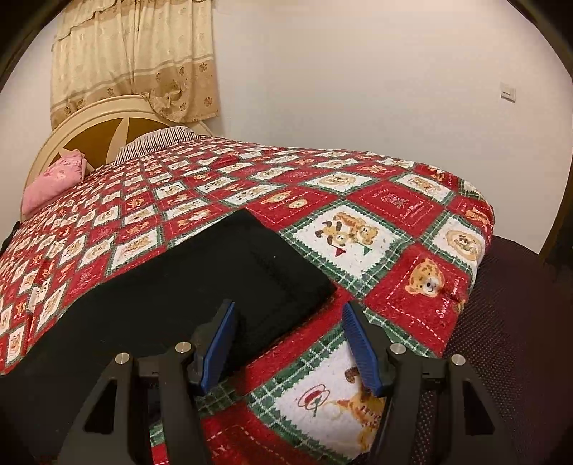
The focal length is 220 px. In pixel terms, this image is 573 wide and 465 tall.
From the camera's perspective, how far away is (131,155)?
1.057 m

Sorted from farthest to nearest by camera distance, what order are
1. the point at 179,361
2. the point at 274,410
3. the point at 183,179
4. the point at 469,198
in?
the point at 183,179 > the point at 469,198 > the point at 274,410 > the point at 179,361

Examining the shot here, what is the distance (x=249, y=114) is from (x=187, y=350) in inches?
81.02

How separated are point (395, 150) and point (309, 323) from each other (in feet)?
4.019

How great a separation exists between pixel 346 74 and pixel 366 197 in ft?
4.198

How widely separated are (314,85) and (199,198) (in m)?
1.364

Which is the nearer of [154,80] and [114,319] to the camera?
[114,319]

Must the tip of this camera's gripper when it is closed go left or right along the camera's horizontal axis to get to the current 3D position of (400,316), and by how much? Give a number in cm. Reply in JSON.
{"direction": "right", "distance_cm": 7.0}

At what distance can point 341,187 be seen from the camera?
259 mm

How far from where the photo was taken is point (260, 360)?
0.112 meters

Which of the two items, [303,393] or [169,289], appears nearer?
[303,393]

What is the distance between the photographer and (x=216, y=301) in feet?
0.429

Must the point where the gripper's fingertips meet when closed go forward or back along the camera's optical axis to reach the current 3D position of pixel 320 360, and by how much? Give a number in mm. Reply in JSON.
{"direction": "back", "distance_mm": 20}

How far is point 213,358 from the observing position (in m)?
0.075

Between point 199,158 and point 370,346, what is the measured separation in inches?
33.05

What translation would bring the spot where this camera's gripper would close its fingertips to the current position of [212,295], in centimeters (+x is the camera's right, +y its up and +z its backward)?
(-5.0, 0.4, -0.4)

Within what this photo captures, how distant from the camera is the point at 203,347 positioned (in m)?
0.076

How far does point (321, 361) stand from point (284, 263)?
0.065 meters

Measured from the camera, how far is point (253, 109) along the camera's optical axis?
169.2cm

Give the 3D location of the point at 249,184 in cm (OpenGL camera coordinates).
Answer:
(-7.3, 11.7, -40.0)

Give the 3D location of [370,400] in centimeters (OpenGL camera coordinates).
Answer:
(4.2, -8.0, -8.7)

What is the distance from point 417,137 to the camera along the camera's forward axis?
89.7 cm

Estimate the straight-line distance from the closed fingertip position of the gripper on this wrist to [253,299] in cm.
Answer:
2.3

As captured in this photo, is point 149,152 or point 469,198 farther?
point 149,152

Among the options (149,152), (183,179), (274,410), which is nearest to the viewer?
(274,410)

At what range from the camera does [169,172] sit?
62.5 centimetres

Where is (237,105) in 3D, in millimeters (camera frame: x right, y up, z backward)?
(-448, 1226, -1604)
